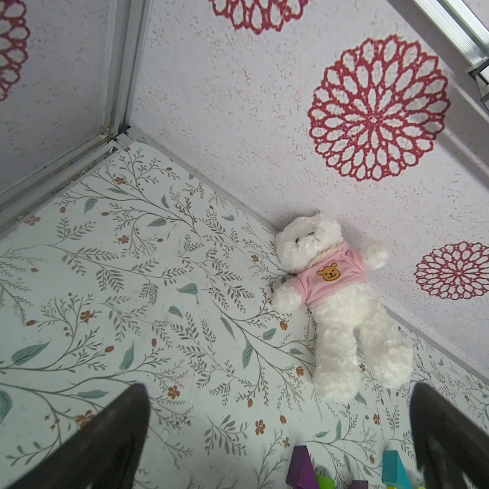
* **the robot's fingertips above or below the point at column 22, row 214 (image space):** below
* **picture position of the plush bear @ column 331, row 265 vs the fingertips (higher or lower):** higher
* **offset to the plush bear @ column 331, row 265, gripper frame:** right 84 mm, down 168 mm, forward 356 mm
